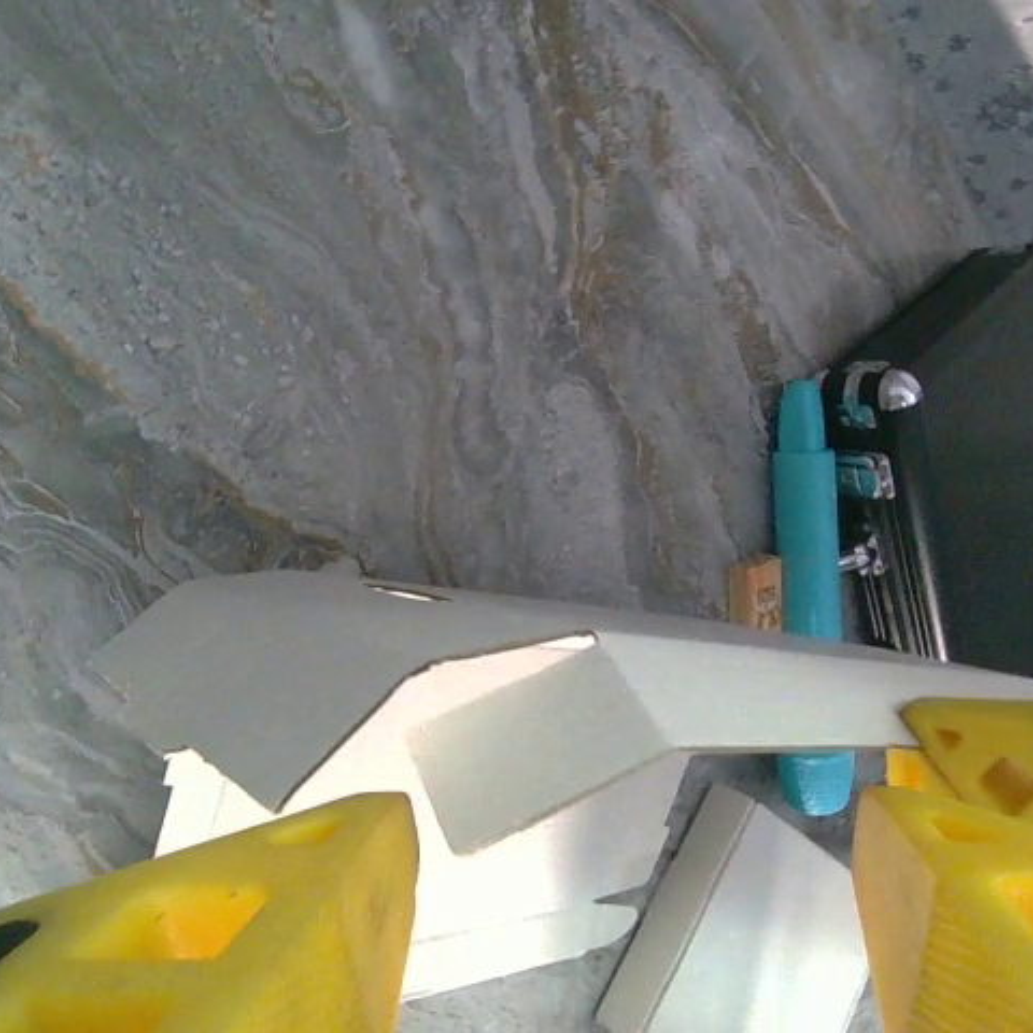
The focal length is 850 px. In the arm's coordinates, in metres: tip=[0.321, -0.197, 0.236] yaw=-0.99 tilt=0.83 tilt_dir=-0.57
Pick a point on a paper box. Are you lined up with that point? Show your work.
Paper box: pixel (502, 689)
Spot straight below the gripper: (332, 679)
Offset right in the image ≈ 0.017 m
Offset up in the image ≈ 0.001 m
Image right, in the arm's axes = (cos(yaw), sin(yaw)) = (cos(-0.99), sin(-0.99)) = (0.549, -0.836)
Image up, in the arm's axes = (-sin(yaw), cos(yaw)) = (0.836, 0.549)
Move = offset right · image right + offset up · image up = 0.017 · (0.549, -0.836) + 0.001 · (0.836, 0.549) = (0.010, -0.014) m
Target = tip + move = (0.321, -0.197) + (0.010, -0.014) = (0.331, -0.211) m
Length of the move = √(0.010² + (-0.014)²) = 0.017 m
Lined up (within 0.02 m)? 0.017 < 0.02, so yes
